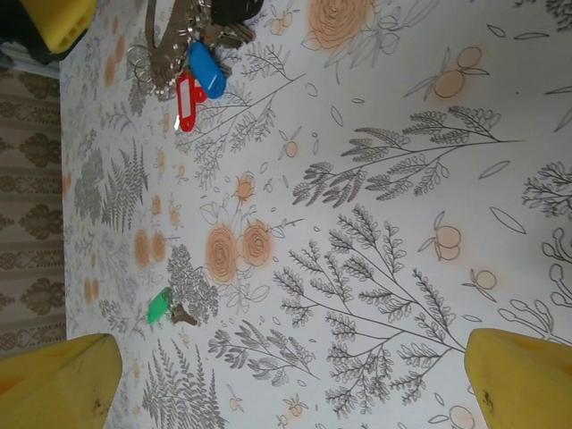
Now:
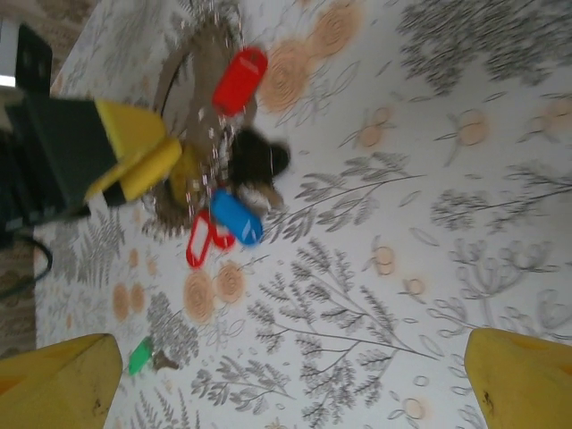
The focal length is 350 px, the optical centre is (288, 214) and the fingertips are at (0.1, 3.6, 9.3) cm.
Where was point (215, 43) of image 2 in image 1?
out of view
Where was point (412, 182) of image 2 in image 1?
[500, 149]
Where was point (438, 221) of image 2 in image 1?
[532, 202]
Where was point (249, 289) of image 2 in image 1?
[278, 254]
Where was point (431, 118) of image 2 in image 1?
[544, 63]
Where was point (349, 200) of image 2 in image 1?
[411, 164]
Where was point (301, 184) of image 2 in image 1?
[351, 140]
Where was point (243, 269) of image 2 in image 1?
[272, 231]
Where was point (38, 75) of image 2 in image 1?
out of view
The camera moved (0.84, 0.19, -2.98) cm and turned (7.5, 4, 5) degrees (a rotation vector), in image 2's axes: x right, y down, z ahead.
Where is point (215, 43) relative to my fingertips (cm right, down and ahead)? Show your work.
Same point in image 1: out of view, so can't triangulate
Estimated depth ≈ 26.7 cm
Right of the camera ≈ -5.6 cm
Down from the camera ≈ -13.2 cm
From the fingertips = (right, down, depth) - fingertips = (-5.6, -13.2, 26.7) - (0.1, 3.6, 9.3) = (-5.7, -16.8, 17.4) cm
Would the fingertips close on that exact spot? no
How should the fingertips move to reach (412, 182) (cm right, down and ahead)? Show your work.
Same point in image 1: (500, 149)
Lens distortion: small
Corrected for the turn = (500, 149) rotated by (-7.5, -4, -5) degrees = (460, 181)
Disparity in x = 460 - 412 = 48 px
Pixels from centre = 460 - 288 = 172 px
Depth = (focal length · move right - pixels from centre · move ahead) / disparity = (350 · 0.84 - 172 · (-2.98)) / 48 = (294 - (-512.56)) / 48 = 806.56 / 48 = 16.8 cm
Right of the camera = (x - centre x) · depth / focal length = (412 - 288) · 16.8 / 350 = 6.0 cm
Down from the camera = (y - centre y) · depth / focal length = (182 - 214) · 16.8 / 350 = -1.5 cm
From the fingertips = (right, down, depth) - fingertips = (6.0, -1.5, 16.8) - (0.1, 3.6, 9.3) = (5.9, -5.1, 7.5) cm
Would the fingertips close on that exact spot? no
